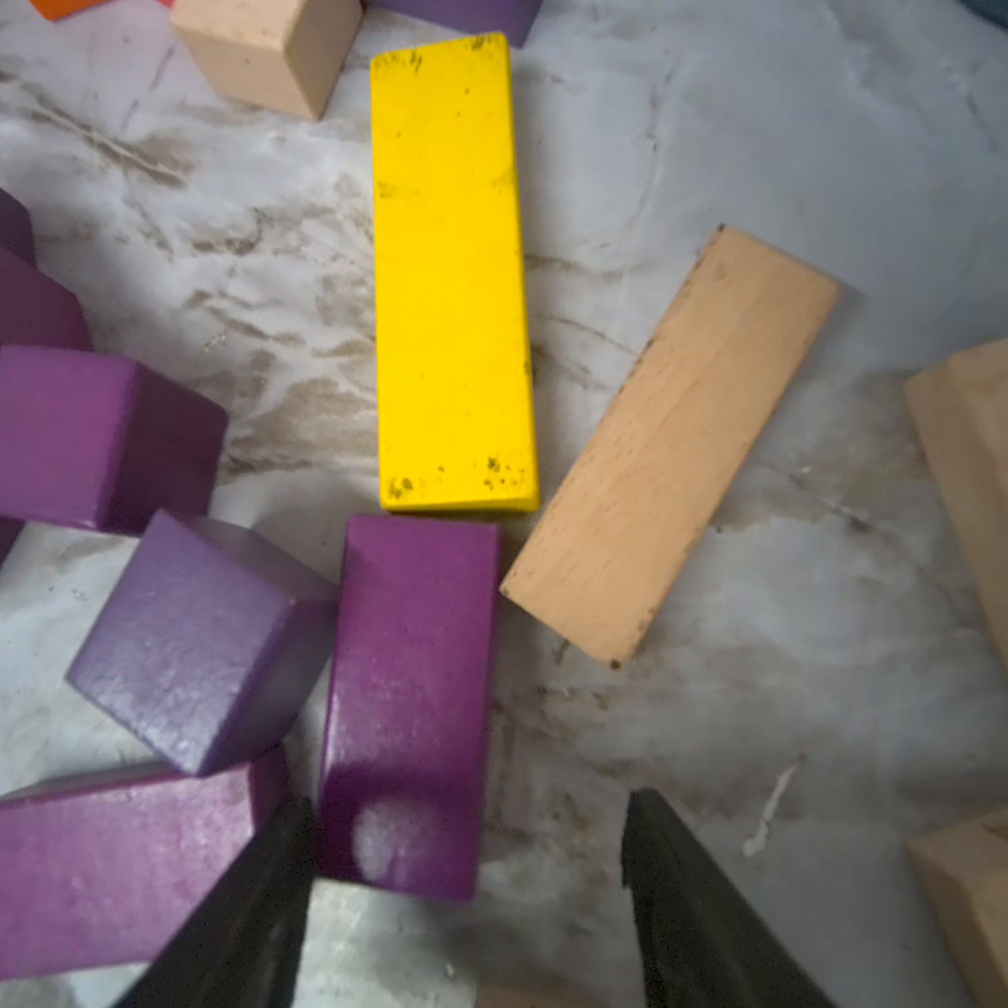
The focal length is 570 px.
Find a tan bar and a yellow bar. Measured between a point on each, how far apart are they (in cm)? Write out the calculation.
Tan bar: pixel (671, 438), depth ≈ 9.9 cm
Yellow bar: pixel (451, 270), depth ≈ 10.9 cm
Difference across the image ≈ 5.0 cm
Depth difference = 10.9 − 9.9 = 1.0 cm
Distance = √(difference across the image² + depth difference²) = √(5.0² + 1.0²) = 5.1 cm
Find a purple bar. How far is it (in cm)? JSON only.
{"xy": [409, 679], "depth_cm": 10.0}
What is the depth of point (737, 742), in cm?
10.4
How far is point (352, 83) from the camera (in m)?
0.14
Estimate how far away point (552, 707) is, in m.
0.11
